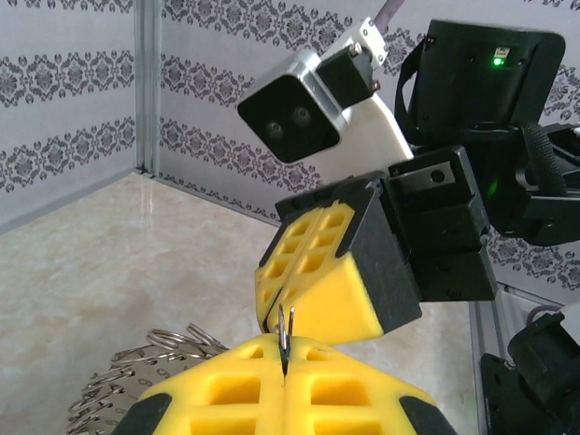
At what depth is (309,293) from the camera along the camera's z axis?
0.13m

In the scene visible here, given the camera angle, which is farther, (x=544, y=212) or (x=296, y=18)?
(x=296, y=18)

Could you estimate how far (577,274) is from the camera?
0.64 meters

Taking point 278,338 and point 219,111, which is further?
point 219,111

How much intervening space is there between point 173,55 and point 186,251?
1.361ft

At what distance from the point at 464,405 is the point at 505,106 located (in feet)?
1.29

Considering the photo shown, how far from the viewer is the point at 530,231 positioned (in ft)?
0.75

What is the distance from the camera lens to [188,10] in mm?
689

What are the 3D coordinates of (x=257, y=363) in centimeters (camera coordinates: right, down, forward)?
(-0.7, 3.0, 7.5)

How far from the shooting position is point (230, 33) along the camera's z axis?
0.68 meters

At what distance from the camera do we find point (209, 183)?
0.84 metres

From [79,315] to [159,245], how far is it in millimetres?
171

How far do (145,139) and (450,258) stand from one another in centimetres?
79.8

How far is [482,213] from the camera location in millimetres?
162

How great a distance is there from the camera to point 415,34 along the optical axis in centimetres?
57.9

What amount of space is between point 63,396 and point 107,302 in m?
0.13

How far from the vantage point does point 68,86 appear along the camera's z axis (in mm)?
620

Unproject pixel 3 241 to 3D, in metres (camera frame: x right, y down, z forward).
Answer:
(-0.427, 0.035, 0.531)

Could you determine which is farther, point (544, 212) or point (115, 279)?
point (115, 279)

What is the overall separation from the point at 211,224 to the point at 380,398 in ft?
2.09

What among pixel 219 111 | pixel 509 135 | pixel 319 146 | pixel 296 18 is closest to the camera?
pixel 319 146

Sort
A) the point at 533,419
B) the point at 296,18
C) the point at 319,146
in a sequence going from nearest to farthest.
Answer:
the point at 319,146 < the point at 533,419 < the point at 296,18

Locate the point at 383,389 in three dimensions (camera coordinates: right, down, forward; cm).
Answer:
(1.7, 3.1, 6.6)
